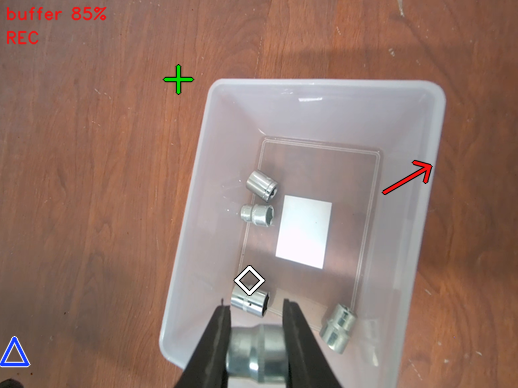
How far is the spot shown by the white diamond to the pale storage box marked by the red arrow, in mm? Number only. 141
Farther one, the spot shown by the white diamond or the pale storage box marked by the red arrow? spot shown by the white diamond
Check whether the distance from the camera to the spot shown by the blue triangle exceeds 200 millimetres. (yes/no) yes
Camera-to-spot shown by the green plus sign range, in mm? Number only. 236
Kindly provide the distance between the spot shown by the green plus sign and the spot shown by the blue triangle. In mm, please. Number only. 392
